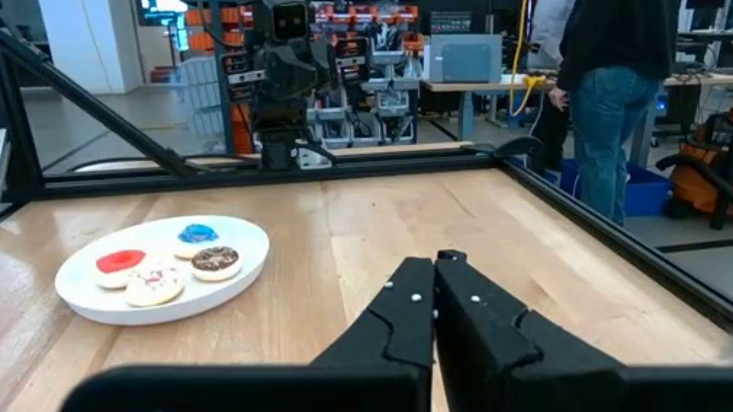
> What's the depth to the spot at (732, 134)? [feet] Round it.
7 feet
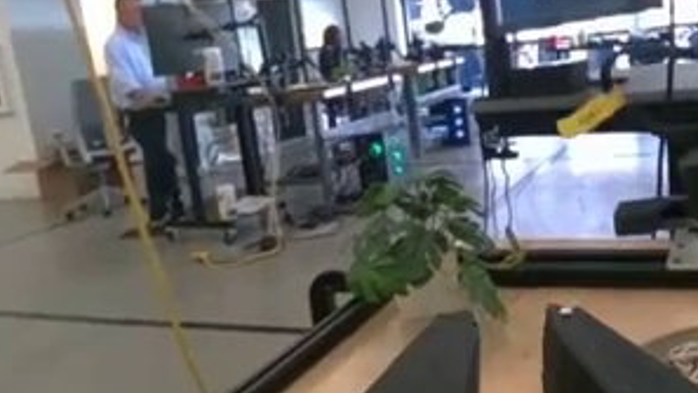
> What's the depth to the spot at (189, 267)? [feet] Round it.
13 feet
